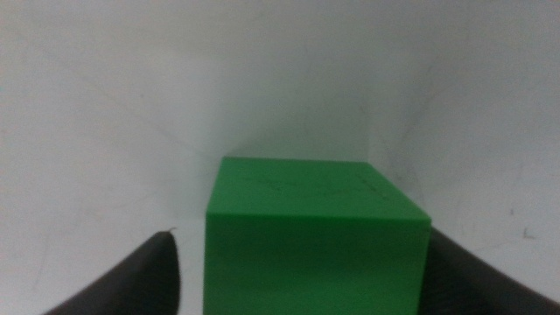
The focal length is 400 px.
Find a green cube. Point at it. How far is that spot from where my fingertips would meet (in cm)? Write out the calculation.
Where the fingertips would meet: at (296, 254), depth ~ 11.9 cm
Green cube: at (318, 232), depth ~ 9.6 cm
Ahead = object depth - fingertip depth = 9.6 - 11.9 = -2.3 cm
Right of the fingertips ~ 0.4 cm
Down from the fingertips ~ -1.1 cm
Distance = sqrt(ahead**2 + right**2 + down**2) = sqrt((-2.3)**2 + 0.4**2 + (-1.1)**2) = 2.6 cm
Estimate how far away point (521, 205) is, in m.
0.147
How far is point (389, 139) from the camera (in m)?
0.138
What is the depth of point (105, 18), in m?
0.123
